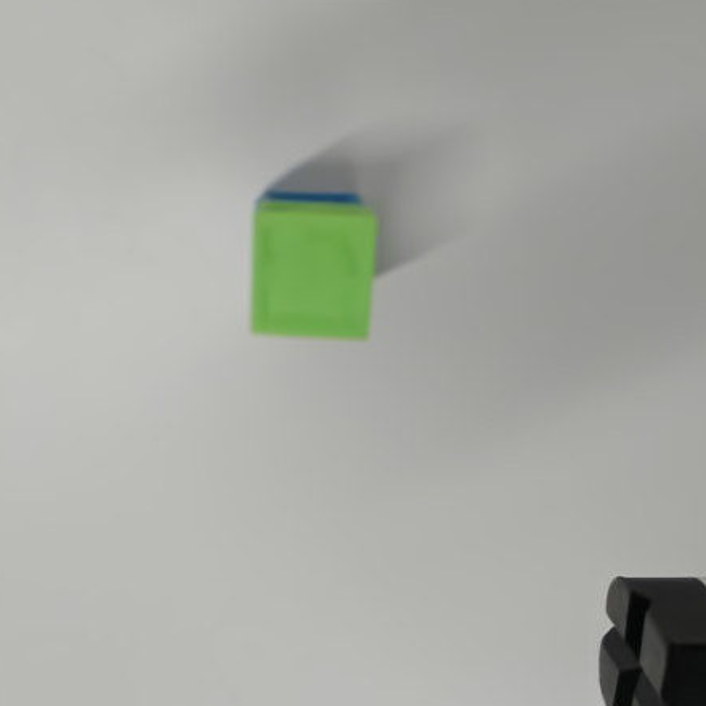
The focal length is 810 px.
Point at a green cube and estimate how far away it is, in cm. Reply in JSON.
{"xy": [313, 257], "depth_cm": 35.7}
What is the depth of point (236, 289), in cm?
47.0
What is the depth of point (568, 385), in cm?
48.4
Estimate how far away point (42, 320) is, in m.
0.478
